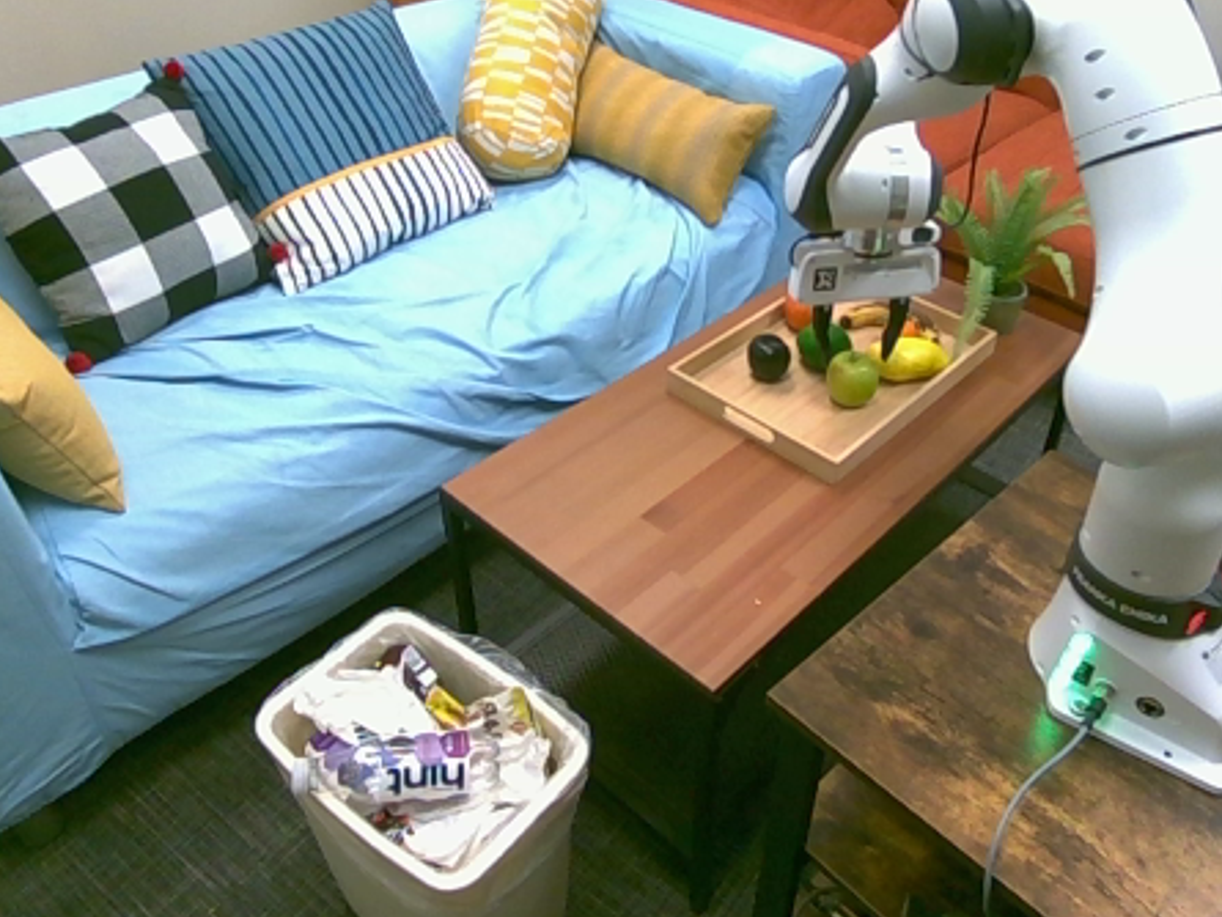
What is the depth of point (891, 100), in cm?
108.3
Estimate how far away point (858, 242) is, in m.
1.36
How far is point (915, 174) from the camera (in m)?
1.23
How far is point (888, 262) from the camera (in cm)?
140.5
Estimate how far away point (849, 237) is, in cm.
136.8
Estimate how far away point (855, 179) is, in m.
1.23
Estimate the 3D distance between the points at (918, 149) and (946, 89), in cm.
20.3
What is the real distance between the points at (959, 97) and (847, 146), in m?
0.14
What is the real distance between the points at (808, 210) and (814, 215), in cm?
0.9
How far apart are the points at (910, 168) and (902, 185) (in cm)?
2.1
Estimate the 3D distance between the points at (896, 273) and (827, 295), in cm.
9.5
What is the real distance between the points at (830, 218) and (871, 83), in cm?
19.3
